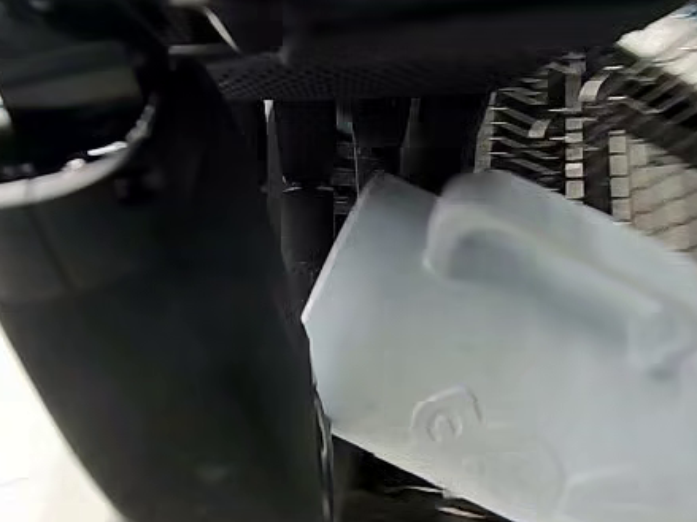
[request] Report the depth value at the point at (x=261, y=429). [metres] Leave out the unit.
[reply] 0.063
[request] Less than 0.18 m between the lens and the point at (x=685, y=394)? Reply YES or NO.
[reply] YES
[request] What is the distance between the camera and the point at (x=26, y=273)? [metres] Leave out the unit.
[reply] 0.045
